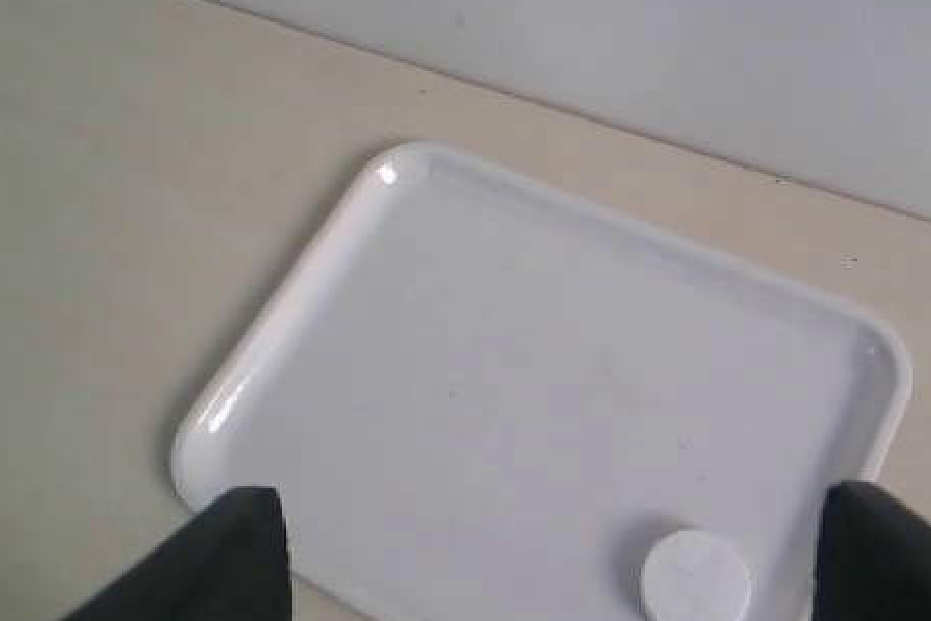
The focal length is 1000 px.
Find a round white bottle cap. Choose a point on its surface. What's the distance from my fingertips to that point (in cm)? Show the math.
Where the fingertips would meet: at (556, 562), depth ≈ 12.0 cm
Round white bottle cap: at (695, 572), depth ≈ 37.2 cm
Ahead = object depth − fingertip depth = 37.2 − 12.0 = 25.2 cm
Right of the fingertips ≈ 5.4 cm
Down from the fingertips ≈ 7.4 cm
Total distance = √(ahead² + right² + down²) = √(25.2² + 5.4² + 7.4²) = 26.8 cm
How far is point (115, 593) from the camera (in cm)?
9.0
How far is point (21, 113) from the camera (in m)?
0.55
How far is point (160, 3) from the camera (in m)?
0.57
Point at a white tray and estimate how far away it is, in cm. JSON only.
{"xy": [499, 380], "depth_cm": 42.6}
